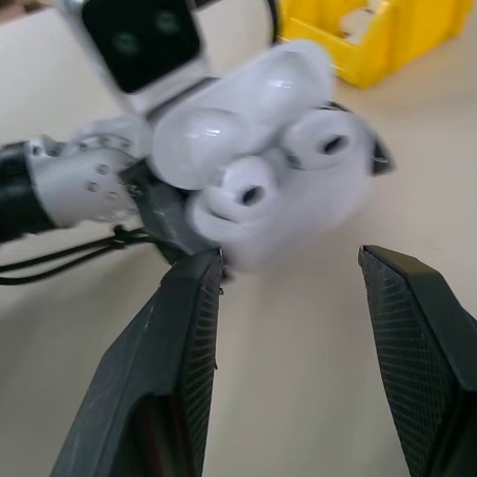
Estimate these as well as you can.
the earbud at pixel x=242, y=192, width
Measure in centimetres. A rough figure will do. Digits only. 2
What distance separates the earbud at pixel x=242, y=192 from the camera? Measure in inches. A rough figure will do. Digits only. 5
